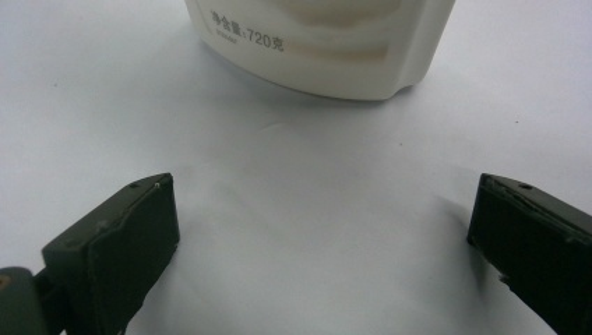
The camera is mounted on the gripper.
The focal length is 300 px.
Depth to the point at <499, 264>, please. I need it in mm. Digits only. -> 75
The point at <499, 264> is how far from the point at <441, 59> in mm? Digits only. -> 90
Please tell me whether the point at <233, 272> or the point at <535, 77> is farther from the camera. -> point at <535, 77>
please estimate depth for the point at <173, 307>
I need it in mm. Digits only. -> 88
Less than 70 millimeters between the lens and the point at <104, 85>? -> No
